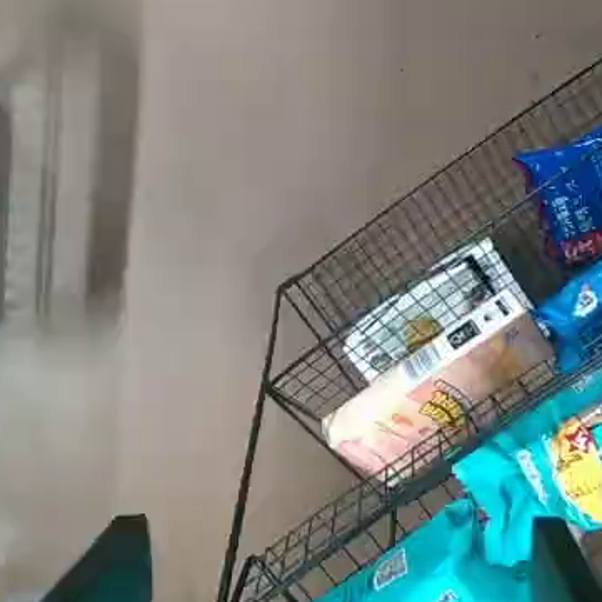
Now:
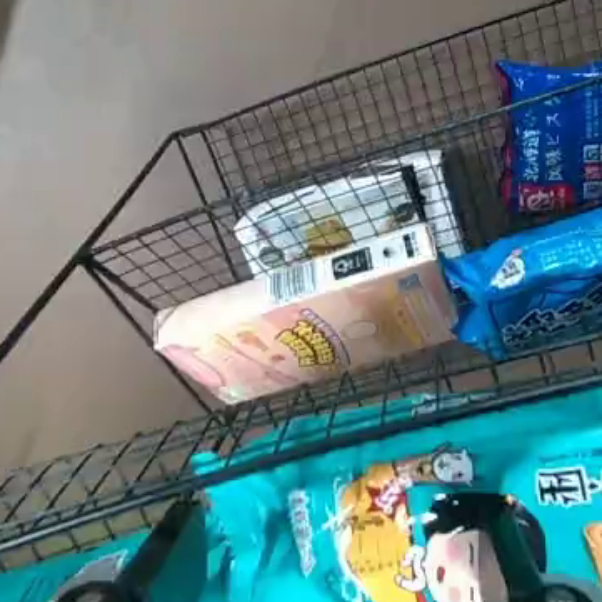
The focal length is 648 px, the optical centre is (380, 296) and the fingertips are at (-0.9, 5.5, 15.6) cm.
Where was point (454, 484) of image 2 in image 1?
out of view
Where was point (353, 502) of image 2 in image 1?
[558, 450]
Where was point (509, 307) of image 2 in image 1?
[594, 329]
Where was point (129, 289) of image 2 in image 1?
[299, 407]
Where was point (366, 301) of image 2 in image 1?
[483, 359]
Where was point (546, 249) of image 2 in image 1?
out of view
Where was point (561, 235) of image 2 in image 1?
out of view
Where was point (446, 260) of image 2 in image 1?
[532, 311]
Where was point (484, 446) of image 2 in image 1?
out of view
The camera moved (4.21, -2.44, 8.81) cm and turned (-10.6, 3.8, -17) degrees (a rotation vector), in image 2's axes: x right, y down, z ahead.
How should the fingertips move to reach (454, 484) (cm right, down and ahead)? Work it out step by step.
Same point in image 1: out of view, so can't triangulate
Estimated depth ≈ 15.1 cm
Right of the camera = (x - centre x) * depth / focal length = (454 - 380) * 15.1 / 648 = 1.7 cm
Down from the camera = (y - centre y) * depth / focal length = (484 - 296) * 15.1 / 648 = 4.4 cm
From the fingertips = (right, down, depth) - fingertips = (1.7, 4.4, 15.1) - (-0.9, 5.5, 15.6) = (2.6, -1.1, -0.5) cm
Between the fingers? maybe
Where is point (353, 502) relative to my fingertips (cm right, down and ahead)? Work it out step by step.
Same point in image 1: (558, 450)
Lens distortion: small
Corrected for the turn = (558, 450) rotated by (10.6, -3.8, 17) degrees = (475, 364)
Shift in y = 364 - 502 = -138 px
Pixels from centre = 364 - 296 = 68 px
Depth = (focal length * move down - pixels from centre * move ahead) / shift = (648 * (-2.44) - 68 * 8.81) / (-138) = (-1581.12 - 599.08) / (-138) = -2180.2 / (-138) = 15.8 cm
Right of the camera = (x - centre x) * depth / focal length = (353 - 380) * 15.8 / 648 = -0.7 cm
Down from the camera = (y - centre y) * depth / focal length = (502 - 296) * 15.8 / 648 = 5.0 cm
From the fingertips = (right, down, depth) - fingertips = (-0.7, 5.0, 15.8) - (-0.9, 5.5, 15.6) = (0.2, -0.5, 0.2) cm
Between the fingers? yes
